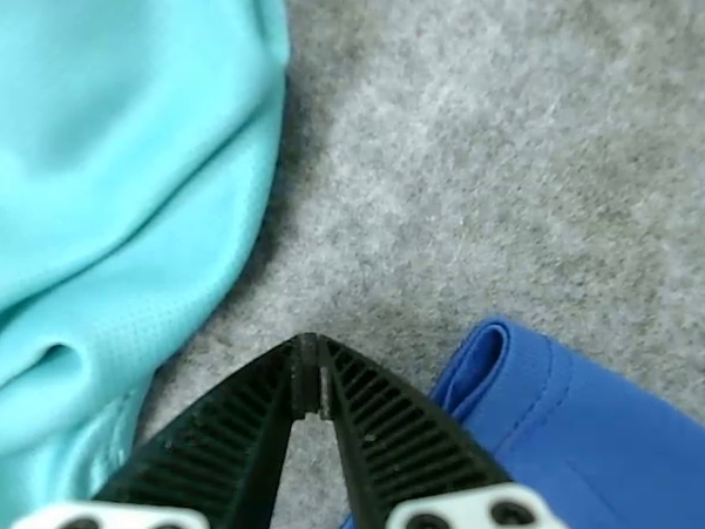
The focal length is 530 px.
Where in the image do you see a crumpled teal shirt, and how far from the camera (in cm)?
(107, 187), 9.6 cm

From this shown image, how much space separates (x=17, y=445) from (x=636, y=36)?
5.89 inches

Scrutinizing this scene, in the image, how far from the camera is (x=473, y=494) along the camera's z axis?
77 mm

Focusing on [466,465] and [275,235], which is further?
[275,235]

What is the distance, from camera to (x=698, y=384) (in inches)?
5.26

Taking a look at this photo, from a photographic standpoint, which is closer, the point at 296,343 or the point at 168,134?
the point at 168,134

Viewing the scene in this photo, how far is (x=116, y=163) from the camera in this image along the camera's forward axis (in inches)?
3.76

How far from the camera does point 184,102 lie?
0.091 meters

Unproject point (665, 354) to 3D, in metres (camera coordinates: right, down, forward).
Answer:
(0.075, 0.022, 0.131)

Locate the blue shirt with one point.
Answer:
(563, 446)

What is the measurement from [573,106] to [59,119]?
10.1cm

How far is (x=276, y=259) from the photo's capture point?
4.61 inches

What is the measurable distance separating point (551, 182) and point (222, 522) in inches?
3.62

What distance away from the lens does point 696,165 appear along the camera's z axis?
11.9 centimetres

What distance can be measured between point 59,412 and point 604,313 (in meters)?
0.119

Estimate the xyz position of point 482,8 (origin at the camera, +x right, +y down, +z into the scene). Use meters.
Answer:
(0.026, -0.051, 0.106)

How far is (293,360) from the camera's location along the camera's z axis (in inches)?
4.39

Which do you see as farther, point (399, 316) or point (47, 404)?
point (399, 316)

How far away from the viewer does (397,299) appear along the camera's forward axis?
0.398 ft
